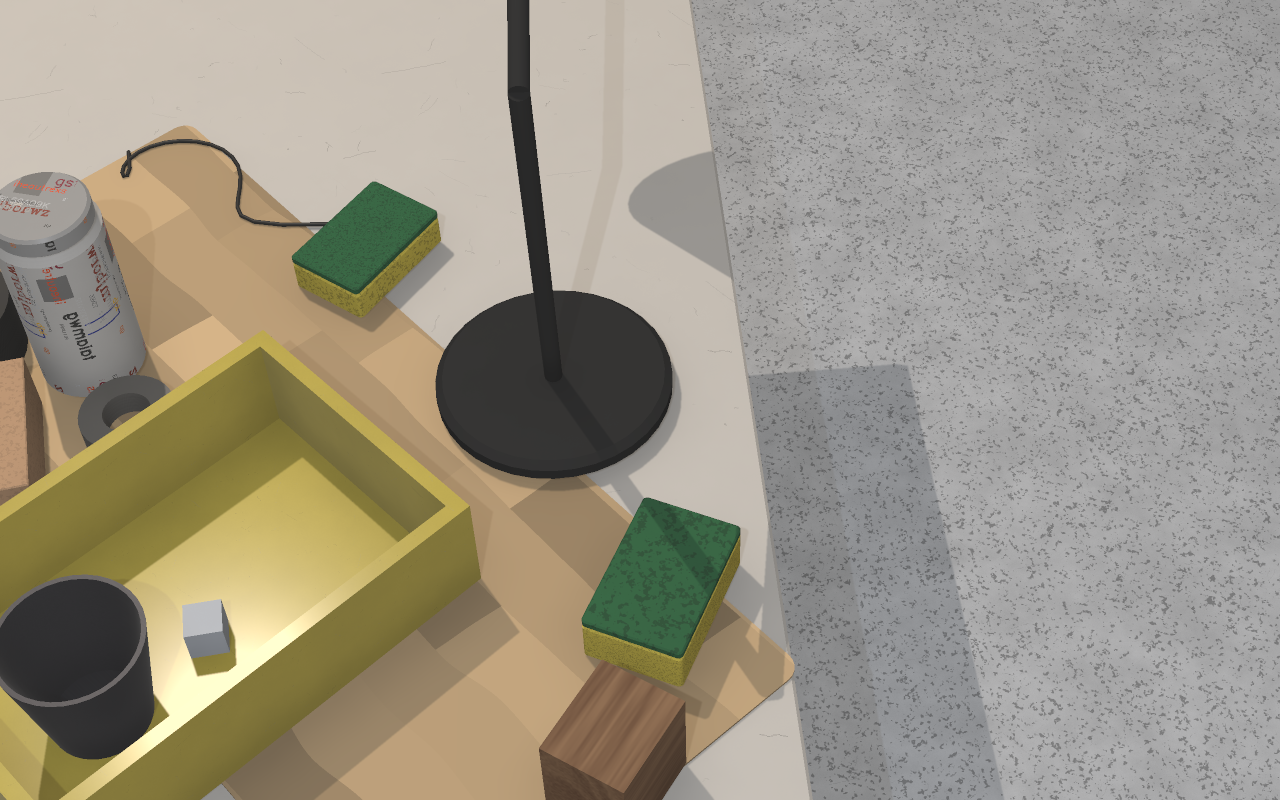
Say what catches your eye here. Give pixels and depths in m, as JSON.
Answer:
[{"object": "jar", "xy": [67, 283], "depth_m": 1.212}, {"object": "cup", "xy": [77, 660], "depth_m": 1.141}]

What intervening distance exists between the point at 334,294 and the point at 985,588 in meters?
0.912

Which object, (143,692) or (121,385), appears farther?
(121,385)

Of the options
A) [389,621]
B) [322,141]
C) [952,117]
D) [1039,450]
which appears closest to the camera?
[389,621]

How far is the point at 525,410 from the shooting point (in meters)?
1.258

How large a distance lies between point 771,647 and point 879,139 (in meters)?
1.380

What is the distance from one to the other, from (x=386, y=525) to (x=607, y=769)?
0.866ft

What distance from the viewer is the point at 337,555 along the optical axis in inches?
47.50

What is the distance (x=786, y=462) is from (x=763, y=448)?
0.103 ft

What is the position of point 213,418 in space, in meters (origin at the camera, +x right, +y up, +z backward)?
(-0.271, -0.012, -1.230)

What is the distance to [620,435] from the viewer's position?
4.077 feet

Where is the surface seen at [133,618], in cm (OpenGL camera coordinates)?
(-28.9, -12.5, -110.3)

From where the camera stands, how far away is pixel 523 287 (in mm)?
1356

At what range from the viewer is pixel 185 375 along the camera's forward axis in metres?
1.309

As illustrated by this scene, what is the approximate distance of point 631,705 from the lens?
1.057m

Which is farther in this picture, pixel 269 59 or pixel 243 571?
pixel 269 59

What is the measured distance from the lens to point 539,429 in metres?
1.248

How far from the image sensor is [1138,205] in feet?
7.702
